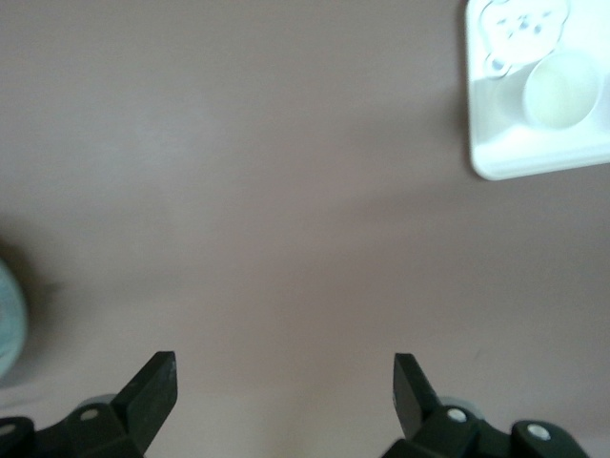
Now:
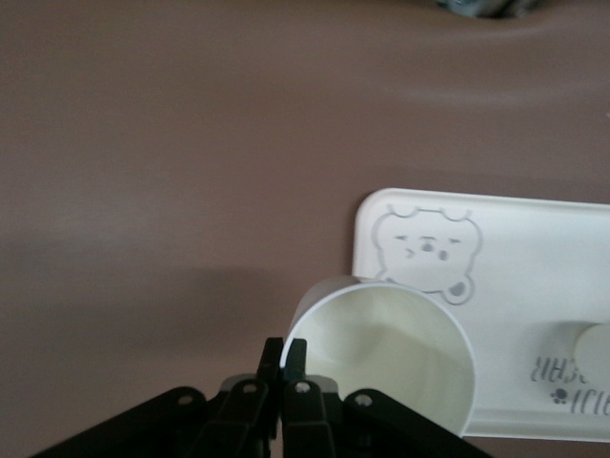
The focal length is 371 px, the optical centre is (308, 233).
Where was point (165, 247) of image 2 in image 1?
[319, 74]
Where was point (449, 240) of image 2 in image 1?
[541, 15]
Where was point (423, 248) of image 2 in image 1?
[521, 26]
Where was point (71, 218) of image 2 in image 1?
[242, 68]
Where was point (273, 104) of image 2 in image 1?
out of view
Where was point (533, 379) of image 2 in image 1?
out of view
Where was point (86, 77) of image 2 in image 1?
out of view
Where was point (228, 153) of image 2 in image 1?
out of view
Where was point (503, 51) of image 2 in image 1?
out of view
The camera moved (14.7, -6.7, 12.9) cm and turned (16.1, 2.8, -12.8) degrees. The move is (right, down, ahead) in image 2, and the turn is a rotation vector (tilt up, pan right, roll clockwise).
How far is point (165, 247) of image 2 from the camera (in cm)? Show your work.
Match in image 1: (319, 74)
Lens distortion: small
With the camera's turn undone = (319, 74) rotated by (-16.1, -2.8, 12.8) degrees = (322, 190)
Disparity in x = 322 - 165 = 157 px
Pixels from centre = 322 - 308 = 14 px
Depth = (focal length * move right - pixels from centre * move ahead) / disparity = (371 * 14.7 - 14 * 12.9) / 157 = (5453.7 - 180.6) / 157 = 5273.1 / 157 = 33.6 cm
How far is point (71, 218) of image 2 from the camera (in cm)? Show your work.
Match in image 1: (242, 68)
Lens distortion: small
With the camera's turn undone = (242, 68) rotated by (-16.1, -2.8, 12.8) degrees = (254, 169)
Disparity in x = 254 - 71 = 183 px
Pixels from centre = 254 - 308 = -54 px
Depth = (focal length * move right - pixels from centre * move ahead) / disparity = (371 * 14.7 - (-54) * 12.9) / 183 = (5453.7 - (-696.6)) / 183 = 6150.3 / 183 = 33.6 cm
